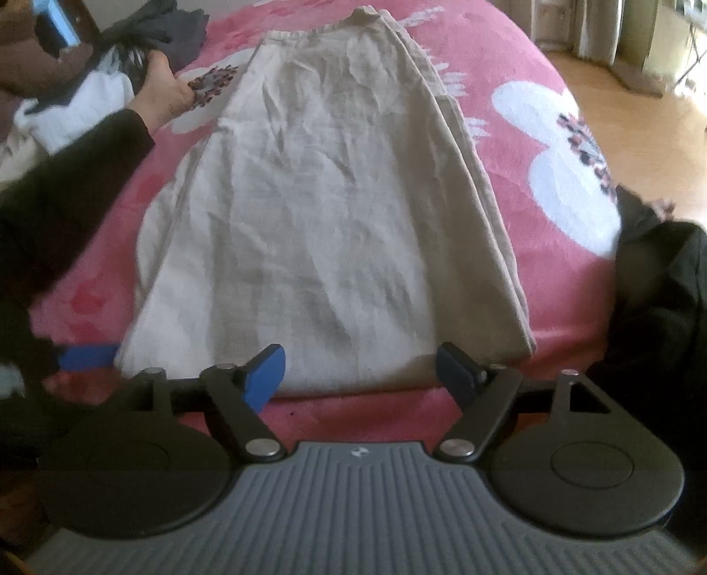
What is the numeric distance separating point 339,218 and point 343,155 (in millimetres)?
58

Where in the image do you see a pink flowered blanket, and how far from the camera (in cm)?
[508, 177], 20.5 cm

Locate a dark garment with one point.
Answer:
(663, 288)

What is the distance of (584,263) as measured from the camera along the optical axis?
0.575 feet

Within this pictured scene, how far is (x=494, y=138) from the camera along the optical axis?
0.728ft

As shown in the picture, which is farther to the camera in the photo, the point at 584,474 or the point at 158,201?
the point at 158,201

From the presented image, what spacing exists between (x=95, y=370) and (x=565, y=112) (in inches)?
18.92

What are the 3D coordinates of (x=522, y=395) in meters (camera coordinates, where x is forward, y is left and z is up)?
(0.079, -0.044, -0.030)

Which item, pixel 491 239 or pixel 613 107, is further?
pixel 613 107

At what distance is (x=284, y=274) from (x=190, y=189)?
0.419ft

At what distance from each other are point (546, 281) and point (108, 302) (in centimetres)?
36.0

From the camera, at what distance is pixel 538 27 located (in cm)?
108.2

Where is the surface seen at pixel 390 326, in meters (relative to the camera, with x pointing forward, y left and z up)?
(0.168, -0.016, -0.021)

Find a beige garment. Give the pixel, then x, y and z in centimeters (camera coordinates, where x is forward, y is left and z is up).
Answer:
(327, 230), at (20.2, 2.0, 3.4)

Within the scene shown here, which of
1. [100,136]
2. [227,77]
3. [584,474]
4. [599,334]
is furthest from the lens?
[227,77]

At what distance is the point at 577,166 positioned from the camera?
0.21m

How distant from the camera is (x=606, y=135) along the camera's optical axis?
896 mm

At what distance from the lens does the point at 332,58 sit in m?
0.30

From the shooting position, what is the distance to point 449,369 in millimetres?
116

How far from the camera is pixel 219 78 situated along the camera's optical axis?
0.42 m
